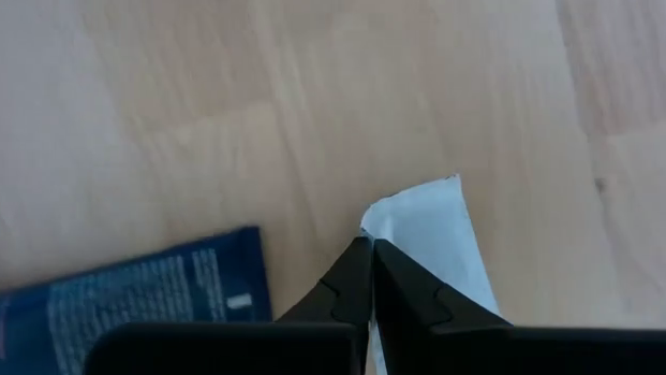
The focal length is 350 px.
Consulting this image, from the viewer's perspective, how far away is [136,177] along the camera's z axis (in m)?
0.105

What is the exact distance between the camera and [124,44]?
0.338 ft

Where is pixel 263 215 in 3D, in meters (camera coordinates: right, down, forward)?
(-0.022, 0.009, 0.108)

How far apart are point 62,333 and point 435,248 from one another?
0.352ft

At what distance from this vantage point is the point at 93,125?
0.341 ft

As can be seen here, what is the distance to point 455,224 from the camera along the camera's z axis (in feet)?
0.365

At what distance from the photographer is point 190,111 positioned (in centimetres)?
10.5

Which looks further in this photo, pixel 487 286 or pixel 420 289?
pixel 487 286

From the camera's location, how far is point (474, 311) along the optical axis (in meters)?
0.062

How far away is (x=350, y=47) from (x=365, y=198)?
46mm

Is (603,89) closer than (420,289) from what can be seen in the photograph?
No

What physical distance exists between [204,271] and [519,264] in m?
0.100

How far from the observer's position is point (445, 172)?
0.363 ft

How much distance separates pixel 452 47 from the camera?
0.356ft

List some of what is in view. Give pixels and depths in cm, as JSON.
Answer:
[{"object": "dark blue tube", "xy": [130, 296], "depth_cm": 9.5}, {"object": "flat white sachet", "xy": [433, 236], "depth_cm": 11.1}]

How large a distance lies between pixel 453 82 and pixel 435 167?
0.027 metres

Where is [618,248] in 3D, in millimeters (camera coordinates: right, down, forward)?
(97, 21, 116)
